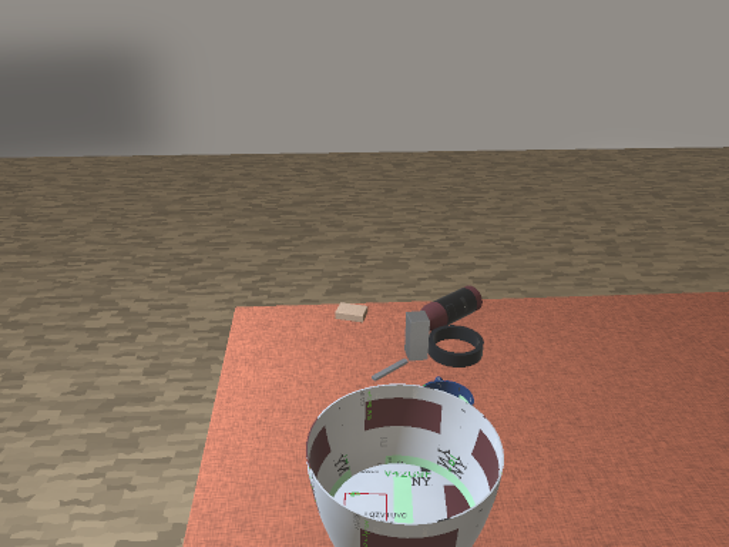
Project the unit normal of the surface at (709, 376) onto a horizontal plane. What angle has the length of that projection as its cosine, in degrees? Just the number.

90

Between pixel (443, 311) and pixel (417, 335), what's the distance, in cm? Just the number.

10.4

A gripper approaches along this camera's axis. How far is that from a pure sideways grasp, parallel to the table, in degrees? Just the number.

27

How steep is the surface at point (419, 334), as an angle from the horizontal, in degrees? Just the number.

90

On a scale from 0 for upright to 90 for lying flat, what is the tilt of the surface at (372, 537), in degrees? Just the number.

6

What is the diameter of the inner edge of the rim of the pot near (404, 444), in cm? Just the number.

21.3

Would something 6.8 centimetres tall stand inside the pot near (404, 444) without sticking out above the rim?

Yes.

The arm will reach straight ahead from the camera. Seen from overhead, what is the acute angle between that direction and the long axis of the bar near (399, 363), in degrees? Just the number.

48

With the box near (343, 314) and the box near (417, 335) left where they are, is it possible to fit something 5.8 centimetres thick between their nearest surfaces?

Yes.

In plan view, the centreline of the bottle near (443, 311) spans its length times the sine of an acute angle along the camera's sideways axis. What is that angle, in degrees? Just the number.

49

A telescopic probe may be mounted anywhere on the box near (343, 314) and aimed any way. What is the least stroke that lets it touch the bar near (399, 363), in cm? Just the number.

13.6

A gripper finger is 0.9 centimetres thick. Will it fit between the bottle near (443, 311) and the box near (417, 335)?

Yes.

